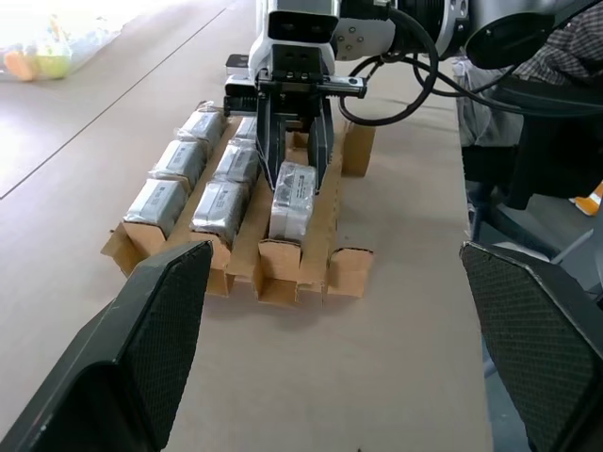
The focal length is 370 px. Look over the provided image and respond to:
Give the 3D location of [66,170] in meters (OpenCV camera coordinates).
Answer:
(-0.207, -0.053, 0.325)

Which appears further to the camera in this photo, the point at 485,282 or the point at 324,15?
the point at 324,15

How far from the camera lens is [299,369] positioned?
20.4cm

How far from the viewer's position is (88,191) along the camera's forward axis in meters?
0.307

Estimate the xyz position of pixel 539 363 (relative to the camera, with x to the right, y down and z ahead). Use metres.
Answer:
(0.044, 0.025, 0.069)

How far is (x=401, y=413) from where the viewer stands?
0.189m

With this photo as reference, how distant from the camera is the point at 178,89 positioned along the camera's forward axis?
0.435 meters

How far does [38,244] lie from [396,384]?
25.6cm

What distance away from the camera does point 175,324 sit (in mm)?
75

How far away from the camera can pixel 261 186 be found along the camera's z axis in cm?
27.1

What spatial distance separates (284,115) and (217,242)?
10.1 cm

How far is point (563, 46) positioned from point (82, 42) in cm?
93.0

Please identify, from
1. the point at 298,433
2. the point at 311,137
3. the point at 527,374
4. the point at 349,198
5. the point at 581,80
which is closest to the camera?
the point at 527,374

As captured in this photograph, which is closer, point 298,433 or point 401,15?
point 298,433

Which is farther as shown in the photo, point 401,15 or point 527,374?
point 401,15

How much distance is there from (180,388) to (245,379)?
13.0 centimetres

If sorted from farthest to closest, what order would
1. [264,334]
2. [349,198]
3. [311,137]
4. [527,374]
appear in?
[349,198] → [311,137] → [264,334] → [527,374]

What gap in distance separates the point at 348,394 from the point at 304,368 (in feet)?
0.087

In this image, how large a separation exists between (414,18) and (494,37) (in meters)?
0.067

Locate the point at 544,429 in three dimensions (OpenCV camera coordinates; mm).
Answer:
(45, 37, 68)

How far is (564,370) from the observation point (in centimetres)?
6.3

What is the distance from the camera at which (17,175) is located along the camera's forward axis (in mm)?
316

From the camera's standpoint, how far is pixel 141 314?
6.4cm
